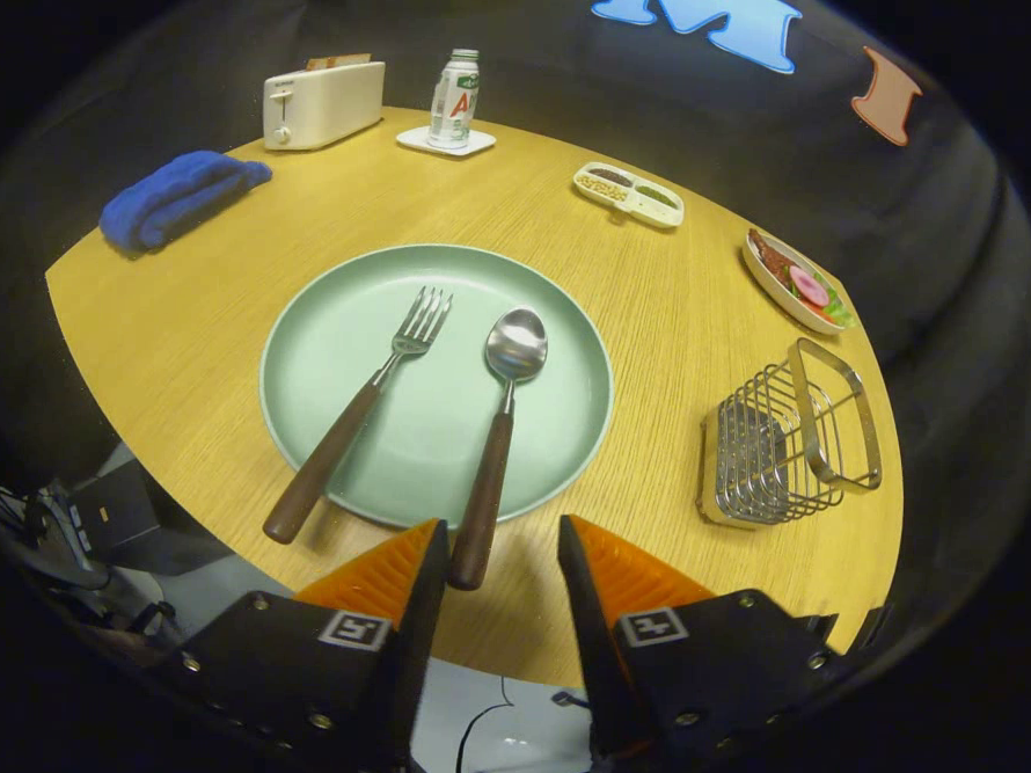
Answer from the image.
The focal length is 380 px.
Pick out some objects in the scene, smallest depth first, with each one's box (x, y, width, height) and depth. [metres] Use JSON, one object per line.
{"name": "light green plate", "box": [261, 245, 352, 283], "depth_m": 0.197}
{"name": "spoon with brown handle", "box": [448, 307, 100, 283], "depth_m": 0.235}
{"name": "fork with brown handle", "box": [263, 286, 191, 258], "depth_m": 0.251}
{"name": "white divided dish", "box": [572, 161, 113, 67], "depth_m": 0.428}

